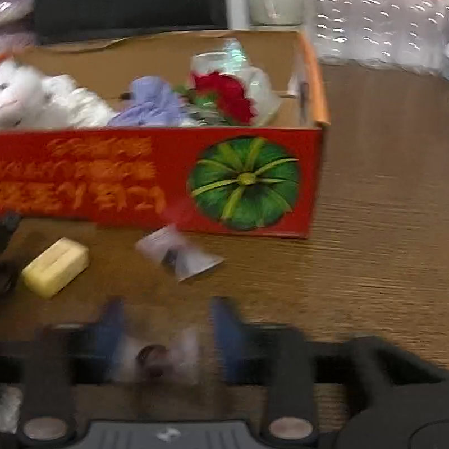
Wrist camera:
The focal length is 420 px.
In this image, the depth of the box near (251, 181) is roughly 21.3 centimetres.
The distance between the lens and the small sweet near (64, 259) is 22.1 centimetres.
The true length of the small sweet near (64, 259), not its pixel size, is 3.8 centimetres.
